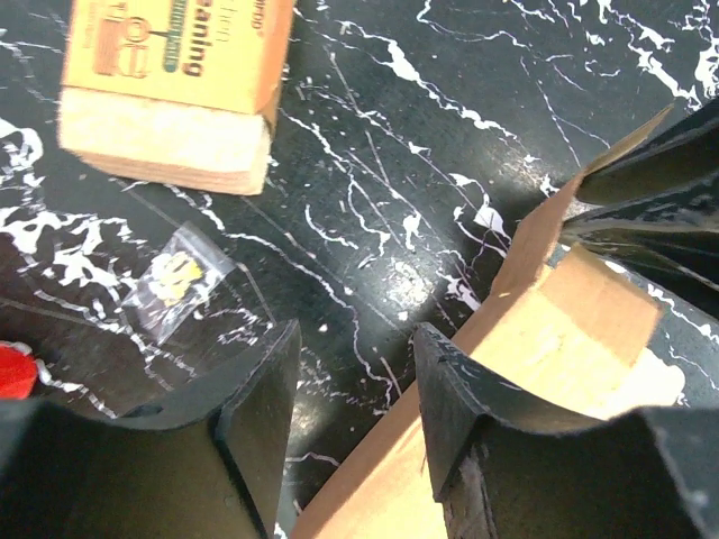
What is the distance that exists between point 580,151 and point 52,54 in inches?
12.97

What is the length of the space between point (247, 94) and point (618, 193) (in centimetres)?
17.9

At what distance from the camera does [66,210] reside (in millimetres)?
260

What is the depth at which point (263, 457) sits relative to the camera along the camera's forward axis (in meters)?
0.10

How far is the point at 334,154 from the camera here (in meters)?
0.27

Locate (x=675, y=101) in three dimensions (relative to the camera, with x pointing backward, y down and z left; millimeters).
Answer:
(-277, -110, -201)

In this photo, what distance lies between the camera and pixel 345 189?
10.54 inches

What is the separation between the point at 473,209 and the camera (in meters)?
0.27

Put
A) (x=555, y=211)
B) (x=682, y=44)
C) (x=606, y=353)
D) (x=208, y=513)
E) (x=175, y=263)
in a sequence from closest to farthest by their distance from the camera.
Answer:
(x=208, y=513)
(x=606, y=353)
(x=555, y=211)
(x=175, y=263)
(x=682, y=44)

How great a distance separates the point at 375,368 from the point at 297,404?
5.2 cm

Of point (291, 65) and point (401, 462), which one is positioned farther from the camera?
point (291, 65)

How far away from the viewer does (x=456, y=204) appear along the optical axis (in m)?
0.27

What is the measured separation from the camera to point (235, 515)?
8.1cm

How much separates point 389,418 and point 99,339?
178mm

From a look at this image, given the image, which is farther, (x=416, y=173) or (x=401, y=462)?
(x=416, y=173)

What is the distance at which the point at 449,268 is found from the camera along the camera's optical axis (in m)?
0.27

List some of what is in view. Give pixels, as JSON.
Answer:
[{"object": "small clear plastic bag", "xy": [174, 280]}]

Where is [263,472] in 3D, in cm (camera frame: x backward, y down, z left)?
(-10.1, 4.6, 2.3)
